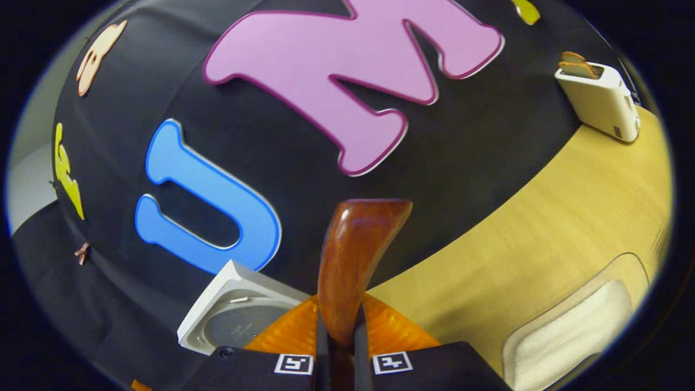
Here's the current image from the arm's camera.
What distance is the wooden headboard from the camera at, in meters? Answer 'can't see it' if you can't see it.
can't see it
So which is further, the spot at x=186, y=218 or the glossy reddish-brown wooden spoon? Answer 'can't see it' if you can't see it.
the spot at x=186, y=218
